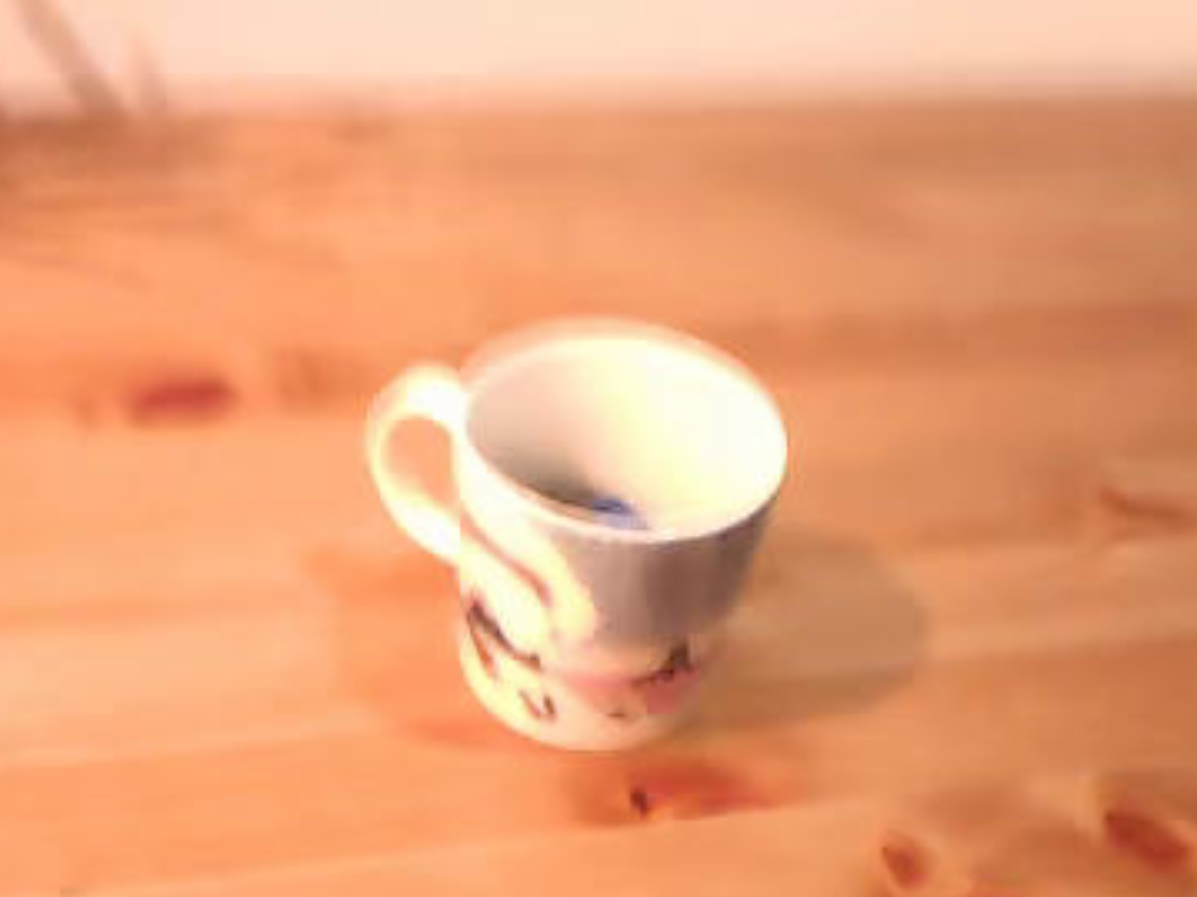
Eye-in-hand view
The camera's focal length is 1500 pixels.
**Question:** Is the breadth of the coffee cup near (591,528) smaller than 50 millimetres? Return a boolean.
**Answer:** False

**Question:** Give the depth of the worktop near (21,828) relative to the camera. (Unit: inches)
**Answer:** The worktop near (21,828) sits about 14.6 inches away.

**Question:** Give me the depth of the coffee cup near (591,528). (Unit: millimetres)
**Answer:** Its depth is about 344 millimetres.

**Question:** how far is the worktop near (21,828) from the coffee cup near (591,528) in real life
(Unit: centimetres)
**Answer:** 15.8 centimetres

